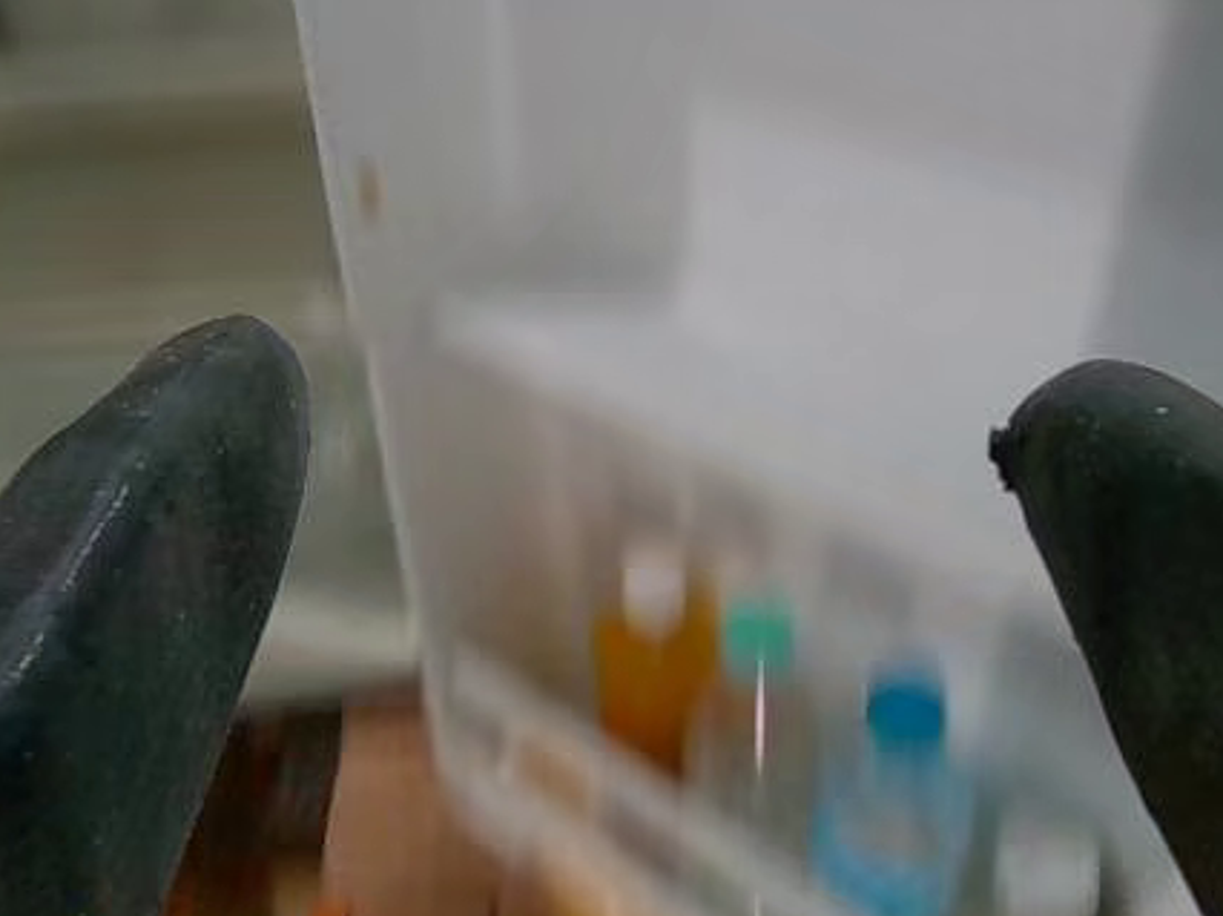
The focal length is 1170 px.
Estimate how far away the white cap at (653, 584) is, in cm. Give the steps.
Real span ≈ 4.5 cm
Opposite edges: (653, 535), (653, 636)
Span in pixels = 636 − 535 = 101 px
Distance from the camera = focal length × real span / span in pixels = 1170 × 4.5 / 101 = 52.1 cm
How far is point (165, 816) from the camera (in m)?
0.072
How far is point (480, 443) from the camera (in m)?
0.533
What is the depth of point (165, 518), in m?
0.072
